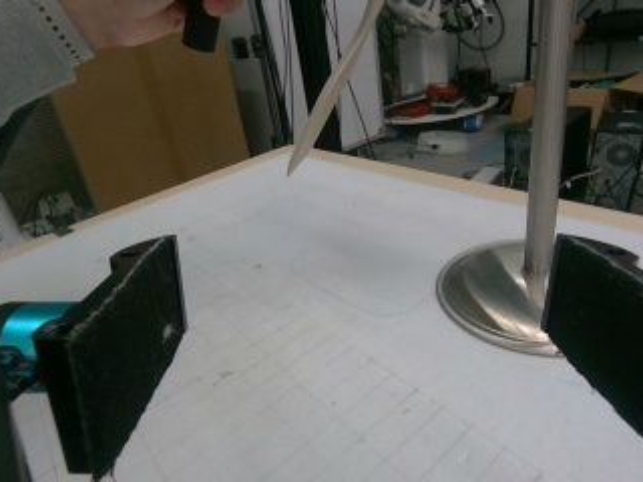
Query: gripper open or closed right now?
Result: Open
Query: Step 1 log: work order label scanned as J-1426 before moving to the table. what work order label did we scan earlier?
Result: The scanned work order label was J-1426.
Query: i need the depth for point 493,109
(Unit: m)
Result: around 3.17 m
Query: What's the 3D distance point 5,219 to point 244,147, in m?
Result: around 1.28 m
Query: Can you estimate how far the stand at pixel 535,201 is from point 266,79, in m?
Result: around 2.17 m
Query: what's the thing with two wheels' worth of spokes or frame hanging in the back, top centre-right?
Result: Looks like a bicycle
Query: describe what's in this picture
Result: A wrist-camera view of an open black gripper over a white table with faint pencil lines, a metal pole on a round base at right, a person's hand at top left, and a cluttered workshop behind.
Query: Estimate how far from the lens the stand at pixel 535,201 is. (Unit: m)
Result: around 0.30 m
